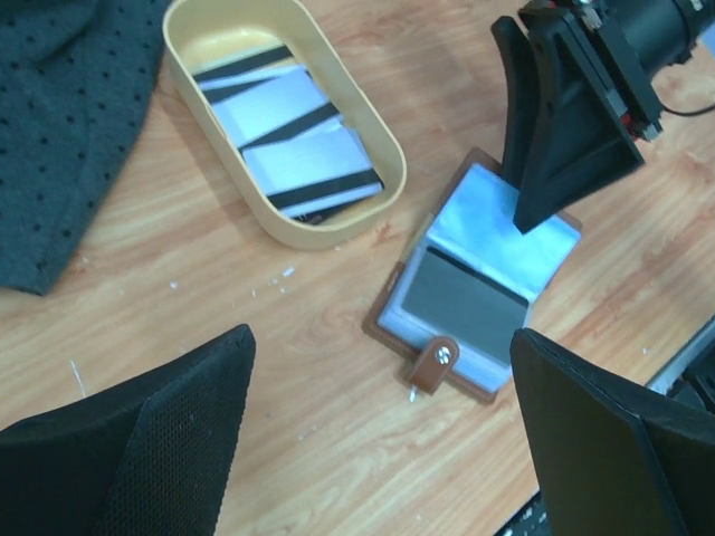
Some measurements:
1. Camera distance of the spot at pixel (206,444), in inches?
approximately 4.3 in
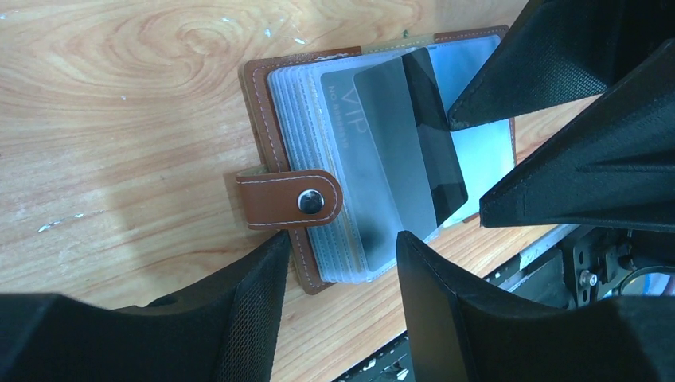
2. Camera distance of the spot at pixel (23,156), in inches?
approximately 4.2 in
